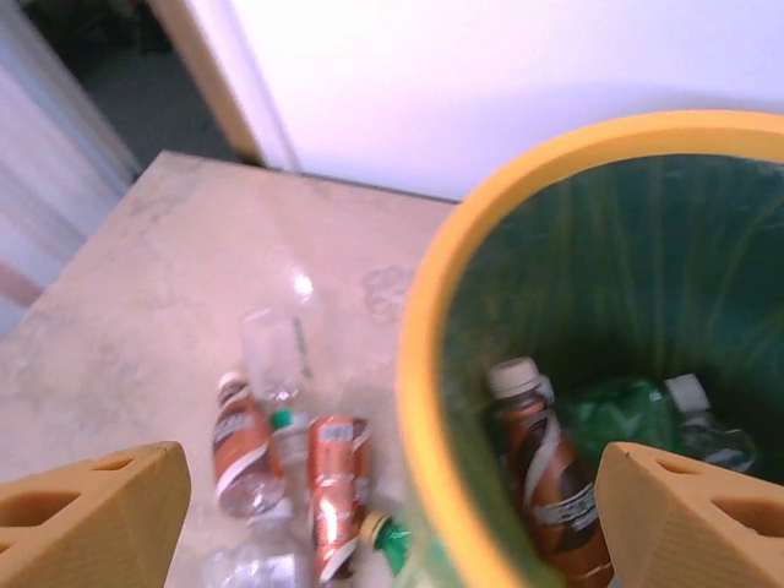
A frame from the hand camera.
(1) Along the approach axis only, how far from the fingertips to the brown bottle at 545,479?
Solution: 15.3 cm
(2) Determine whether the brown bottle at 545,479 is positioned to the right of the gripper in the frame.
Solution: Yes
